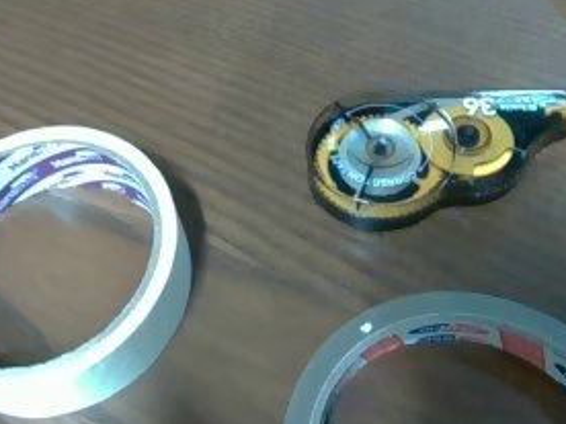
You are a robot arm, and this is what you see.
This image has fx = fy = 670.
How far does the camera sit from point (23, 60)?
[A] 269 mm
[B] 163 mm
Answer: [A] 269 mm
Camera distance of point (431, 164)?
[A] 734 mm
[B] 215 mm
[C] 397 mm
Answer: [B] 215 mm
Find the distance between point (23, 60) and point (484, 35).
[A] 18 mm
[B] 39 mm
[C] 182 mm
[D] 84 mm
Answer: [C] 182 mm
Which would the camera see as farther away: point (117, 388) or point (302, 113)?
[A] point (117, 388)
[B] point (302, 113)
Answer: [B] point (302, 113)
Along the viewing direction, how far away is point (222, 29)?
[A] 494 mm
[B] 270 mm
Answer: [B] 270 mm
what depth is point (484, 35) at
[A] 556 mm
[B] 258 mm
[C] 120 mm
[D] 56 mm
Answer: [B] 258 mm
